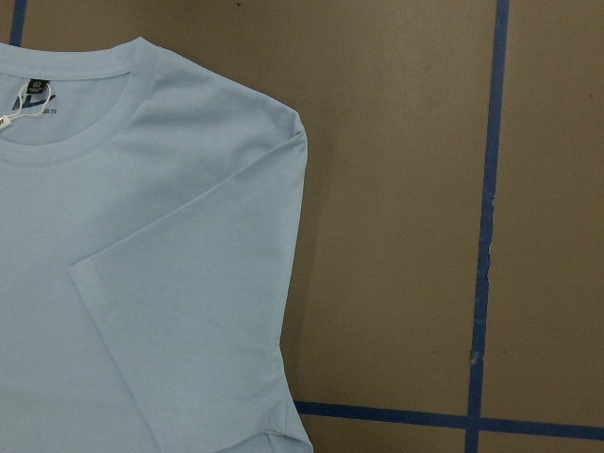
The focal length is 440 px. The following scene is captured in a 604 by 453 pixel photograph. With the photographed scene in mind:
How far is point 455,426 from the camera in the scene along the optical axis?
0.336 meters

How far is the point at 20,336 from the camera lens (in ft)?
1.137

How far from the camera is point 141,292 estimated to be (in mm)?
346

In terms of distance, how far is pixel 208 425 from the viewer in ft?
1.095

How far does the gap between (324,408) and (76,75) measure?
0.335m

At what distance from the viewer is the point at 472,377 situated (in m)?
0.337

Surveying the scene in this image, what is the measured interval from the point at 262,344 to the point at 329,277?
73mm

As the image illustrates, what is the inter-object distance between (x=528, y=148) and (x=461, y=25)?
0.370ft

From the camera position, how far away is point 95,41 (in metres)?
0.360

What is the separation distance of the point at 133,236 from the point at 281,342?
0.145 m

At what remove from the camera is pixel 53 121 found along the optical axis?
357 mm

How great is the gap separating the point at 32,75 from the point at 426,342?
386 mm

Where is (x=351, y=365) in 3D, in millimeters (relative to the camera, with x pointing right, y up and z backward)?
(38, -110, -341)

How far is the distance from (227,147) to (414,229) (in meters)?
0.163

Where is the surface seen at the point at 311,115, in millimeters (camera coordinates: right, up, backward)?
(7, 88, -352)

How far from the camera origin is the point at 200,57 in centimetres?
35.7

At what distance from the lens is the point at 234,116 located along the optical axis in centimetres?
35.1

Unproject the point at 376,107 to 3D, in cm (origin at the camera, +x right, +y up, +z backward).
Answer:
(5.8, 9.5, -35.0)
